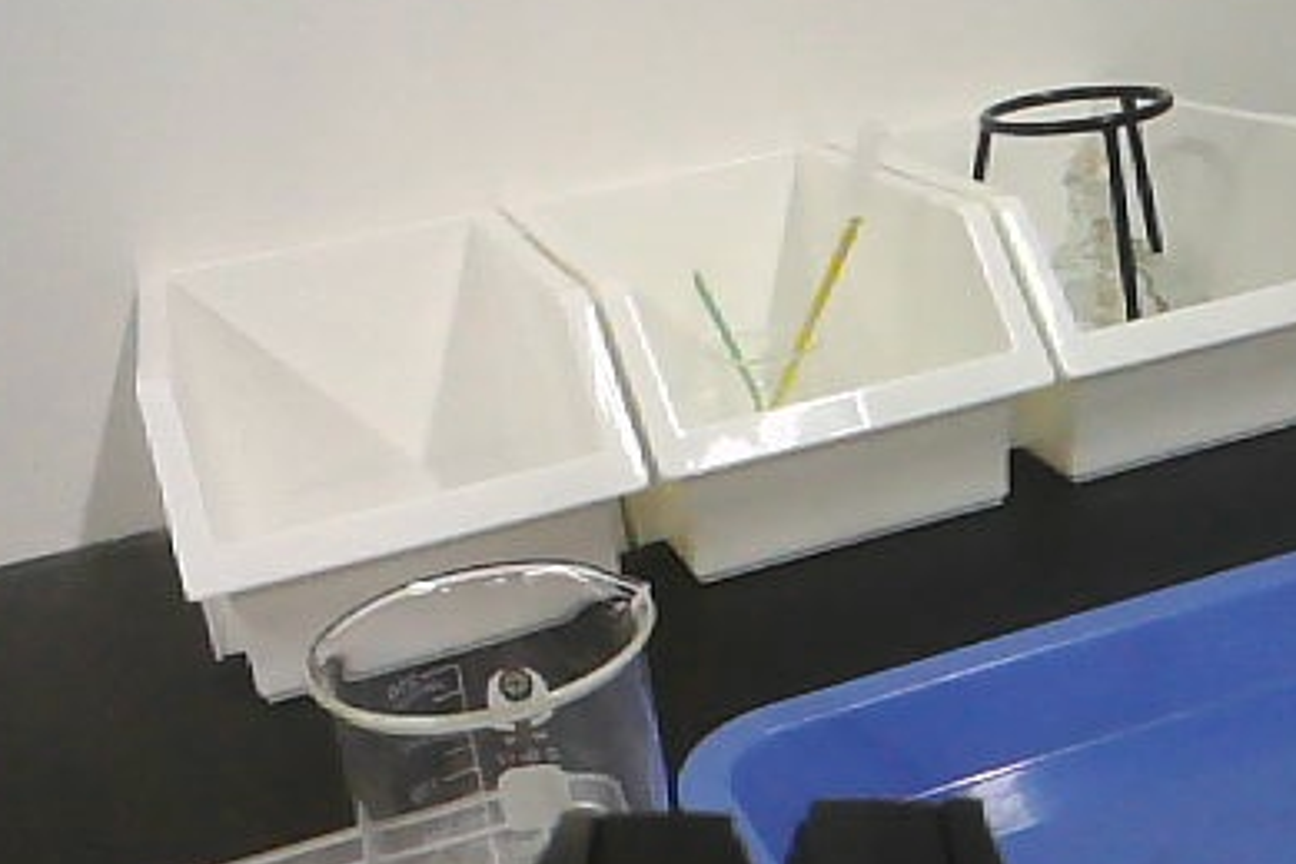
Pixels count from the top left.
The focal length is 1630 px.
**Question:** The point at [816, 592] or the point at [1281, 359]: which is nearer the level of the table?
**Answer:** It's the point at [816, 592].

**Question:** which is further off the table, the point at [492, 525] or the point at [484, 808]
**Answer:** The point at [484, 808] is higher.

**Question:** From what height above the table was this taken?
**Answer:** It's 25.9 centimeters up.

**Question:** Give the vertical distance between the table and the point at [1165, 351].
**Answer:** It's 5.5 centimeters up.

